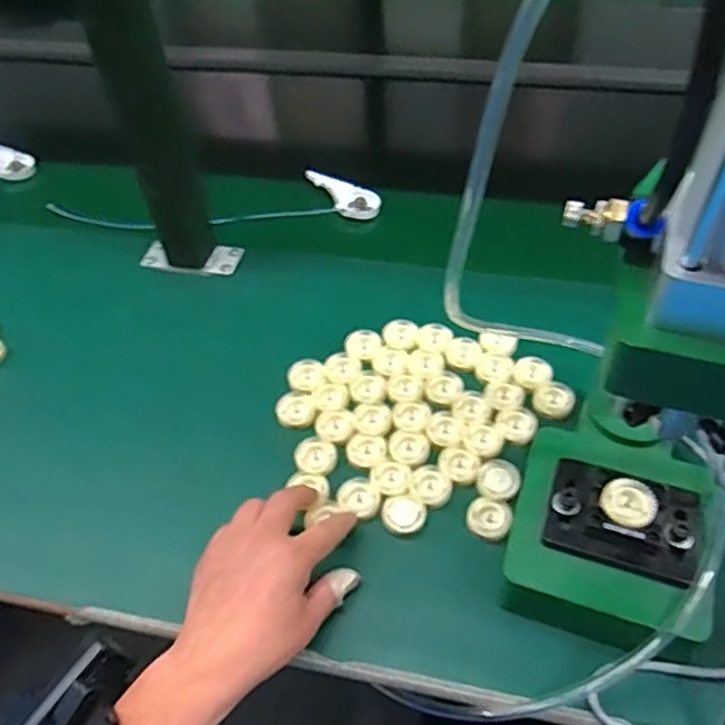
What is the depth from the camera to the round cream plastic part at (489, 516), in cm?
49.3
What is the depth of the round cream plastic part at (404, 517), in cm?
49.7
